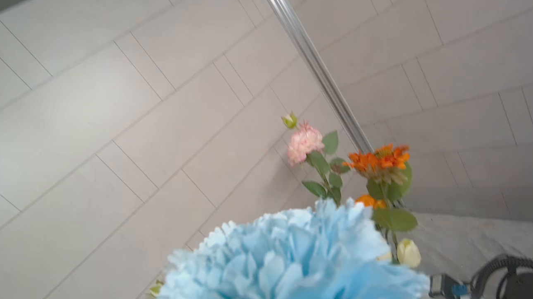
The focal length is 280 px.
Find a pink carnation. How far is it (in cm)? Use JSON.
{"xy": [306, 138], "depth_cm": 51.1}
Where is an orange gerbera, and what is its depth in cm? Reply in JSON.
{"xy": [380, 166], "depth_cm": 42.0}
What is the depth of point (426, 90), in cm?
66.8
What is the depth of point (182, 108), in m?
0.601
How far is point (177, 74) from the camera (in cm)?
60.0
